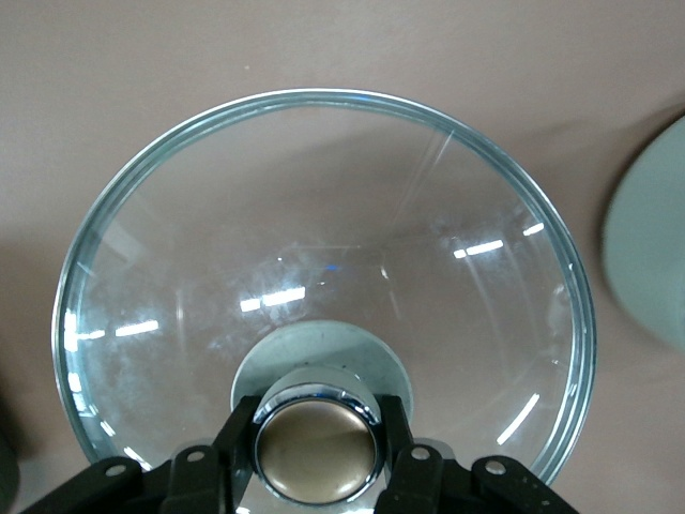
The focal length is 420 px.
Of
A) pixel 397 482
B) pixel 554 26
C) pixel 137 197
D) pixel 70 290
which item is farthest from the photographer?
pixel 554 26

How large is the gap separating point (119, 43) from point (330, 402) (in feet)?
1.268

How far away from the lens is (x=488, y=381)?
36.5cm

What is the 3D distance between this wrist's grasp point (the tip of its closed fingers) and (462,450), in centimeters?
11.1

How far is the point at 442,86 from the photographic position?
36.6 centimetres

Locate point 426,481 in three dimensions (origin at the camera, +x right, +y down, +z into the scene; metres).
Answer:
(0.020, 0.054, 0.101)

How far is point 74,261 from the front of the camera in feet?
0.581

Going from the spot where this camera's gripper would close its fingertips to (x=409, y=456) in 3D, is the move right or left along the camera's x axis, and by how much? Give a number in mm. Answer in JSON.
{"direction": "right", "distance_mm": 28}

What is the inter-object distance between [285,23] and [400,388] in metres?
0.327

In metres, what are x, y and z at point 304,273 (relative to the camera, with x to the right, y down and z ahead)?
(-0.033, 0.010, 0.334)

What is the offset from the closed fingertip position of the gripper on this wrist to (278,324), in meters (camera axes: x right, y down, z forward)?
(-0.039, -0.015, 0.144)

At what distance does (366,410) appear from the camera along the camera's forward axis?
132 millimetres

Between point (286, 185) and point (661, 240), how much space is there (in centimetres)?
29.6

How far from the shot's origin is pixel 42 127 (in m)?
0.395

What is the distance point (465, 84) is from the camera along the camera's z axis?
36.4 cm

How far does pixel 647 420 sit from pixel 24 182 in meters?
0.740

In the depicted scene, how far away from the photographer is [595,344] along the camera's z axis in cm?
18.8

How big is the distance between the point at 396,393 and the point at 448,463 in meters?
0.042

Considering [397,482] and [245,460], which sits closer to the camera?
[397,482]

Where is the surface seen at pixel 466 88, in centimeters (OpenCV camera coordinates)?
(10.7, -15.3, 36.6)

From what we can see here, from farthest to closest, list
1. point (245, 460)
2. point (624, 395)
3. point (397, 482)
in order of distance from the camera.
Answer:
1. point (624, 395)
2. point (245, 460)
3. point (397, 482)

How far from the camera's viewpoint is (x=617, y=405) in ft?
1.589

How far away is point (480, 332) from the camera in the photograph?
35.8 cm

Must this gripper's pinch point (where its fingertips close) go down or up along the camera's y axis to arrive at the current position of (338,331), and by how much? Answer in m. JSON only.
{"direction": "up", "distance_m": 0.036}

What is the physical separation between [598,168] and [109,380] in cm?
42.4

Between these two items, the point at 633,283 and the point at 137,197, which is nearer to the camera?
the point at 137,197

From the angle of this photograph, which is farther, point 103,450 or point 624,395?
point 624,395
